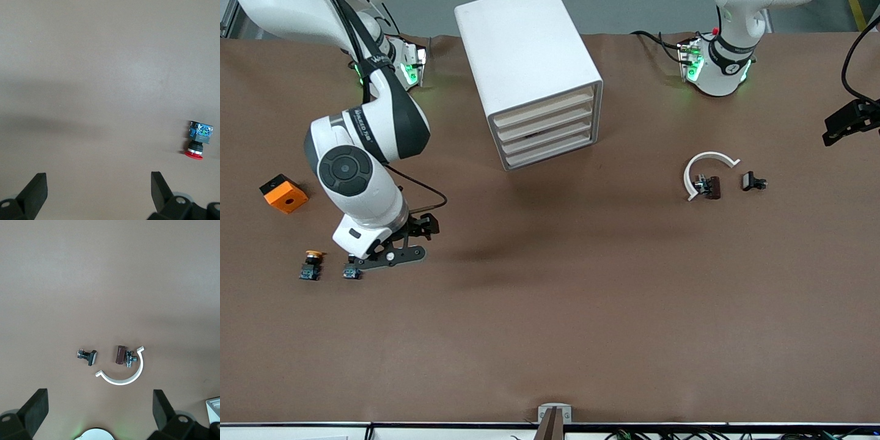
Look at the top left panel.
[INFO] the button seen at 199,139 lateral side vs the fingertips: right
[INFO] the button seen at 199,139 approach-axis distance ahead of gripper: 20.3 cm
